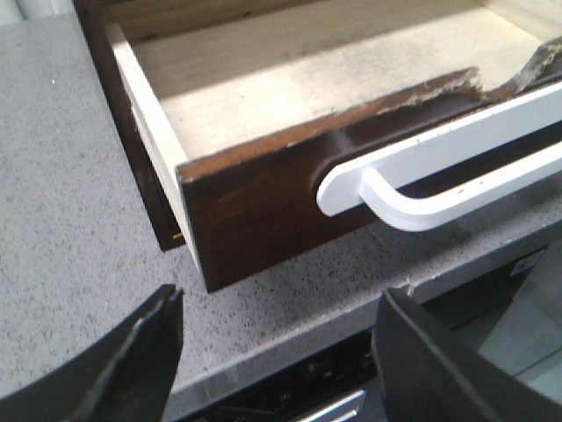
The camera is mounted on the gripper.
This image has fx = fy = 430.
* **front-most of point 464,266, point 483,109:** point 483,109
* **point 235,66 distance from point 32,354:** 25cm
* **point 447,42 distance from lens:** 34cm
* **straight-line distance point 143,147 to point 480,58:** 25cm
